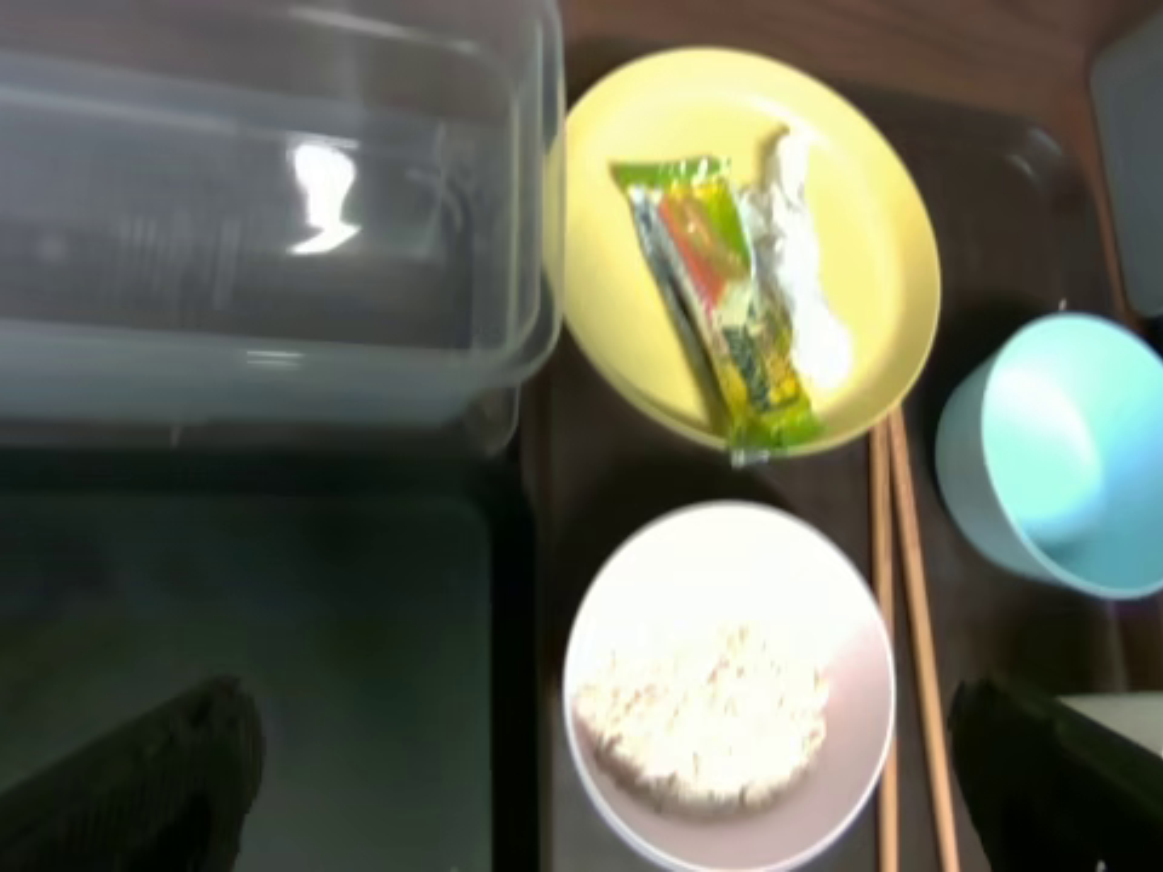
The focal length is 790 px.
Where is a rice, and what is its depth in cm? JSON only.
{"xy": [701, 706], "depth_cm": 29.1}
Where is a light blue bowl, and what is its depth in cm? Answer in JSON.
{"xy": [1072, 456], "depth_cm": 37.3}
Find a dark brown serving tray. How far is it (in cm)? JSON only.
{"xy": [614, 471], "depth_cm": 31.4}
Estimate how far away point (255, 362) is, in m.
0.211
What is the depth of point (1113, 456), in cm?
36.5
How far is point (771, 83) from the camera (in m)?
0.354
